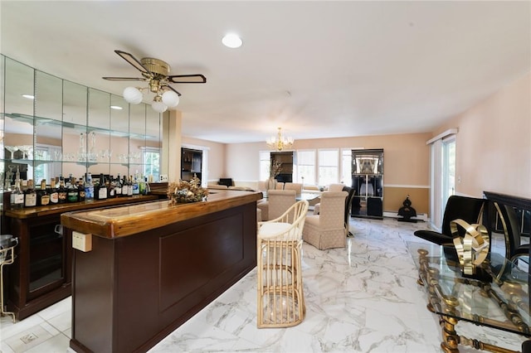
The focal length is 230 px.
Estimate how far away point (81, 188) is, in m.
2.568
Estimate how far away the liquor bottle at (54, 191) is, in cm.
234.6
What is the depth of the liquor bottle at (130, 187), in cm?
306.8
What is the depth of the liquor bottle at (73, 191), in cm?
249.6
